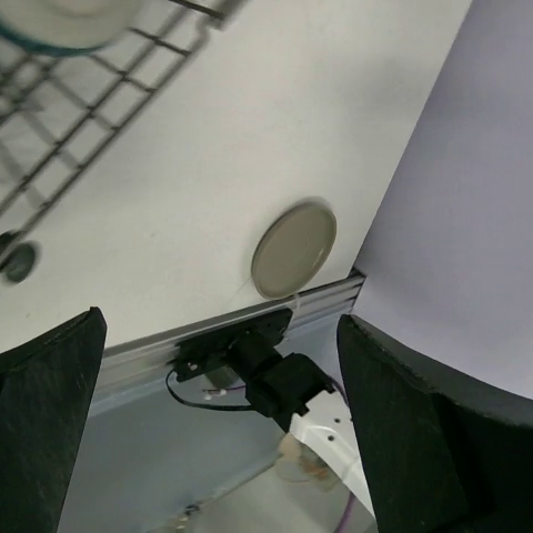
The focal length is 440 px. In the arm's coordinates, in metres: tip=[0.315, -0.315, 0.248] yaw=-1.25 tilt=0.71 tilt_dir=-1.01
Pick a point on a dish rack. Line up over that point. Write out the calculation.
Dish rack: pixel (47, 116)
Going straight down, the gripper lands at: (5, 115)
Offset right in the image ≈ 0.026 m
Offset up in the image ≈ -0.007 m
Image right, in the arm's axes = (cos(yaw), sin(yaw)) = (cos(-1.25), sin(-1.25)) = (0.315, -0.949)
Image up, in the arm's axes = (-sin(yaw), cos(yaw)) = (0.949, 0.315)
Move = offset right · image right + offset up · image up = 0.026 · (0.315, -0.949) + (-0.007) · (0.949, 0.315) = (0.002, -0.027) m
Goal = tip + move = (0.315, -0.315) + (0.002, -0.027) = (0.317, -0.342) m
Distance to move = √(0.002² + (-0.027)²) = 0.027 m
Already lined up (within 0.02 m)? 0.027 ≥ 0.02, so no
